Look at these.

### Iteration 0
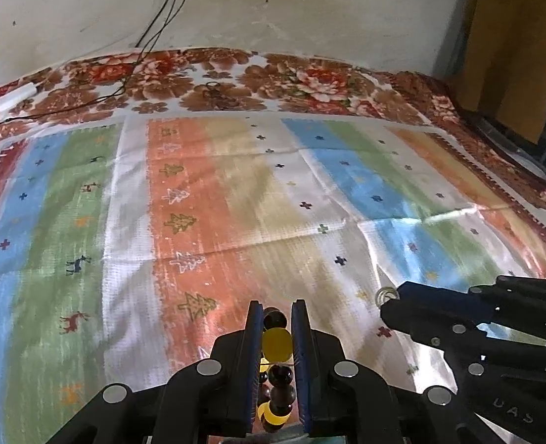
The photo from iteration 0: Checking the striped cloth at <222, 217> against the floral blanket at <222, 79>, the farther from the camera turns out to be the floral blanket.
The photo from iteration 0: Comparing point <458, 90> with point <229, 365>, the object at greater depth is point <458, 90>.

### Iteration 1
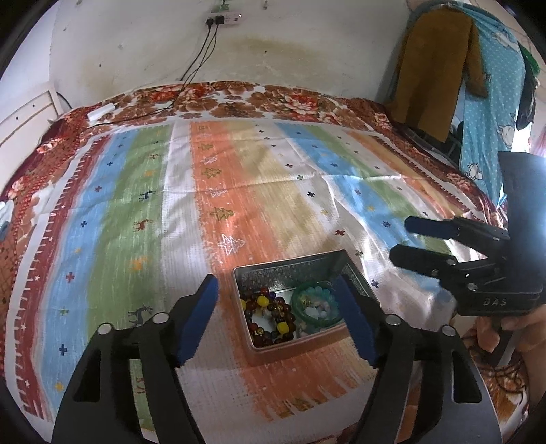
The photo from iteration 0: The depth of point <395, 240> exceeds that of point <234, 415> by 37.4 centimetres.
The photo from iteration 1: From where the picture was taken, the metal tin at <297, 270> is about 24.4 centimetres away.
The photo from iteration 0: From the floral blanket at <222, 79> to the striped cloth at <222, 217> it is 59.5 centimetres.
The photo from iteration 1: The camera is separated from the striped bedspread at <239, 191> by 40.6 centimetres.
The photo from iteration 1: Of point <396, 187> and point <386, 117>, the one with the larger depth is point <386, 117>.
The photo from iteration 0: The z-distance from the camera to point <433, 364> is 28.0 centimetres.
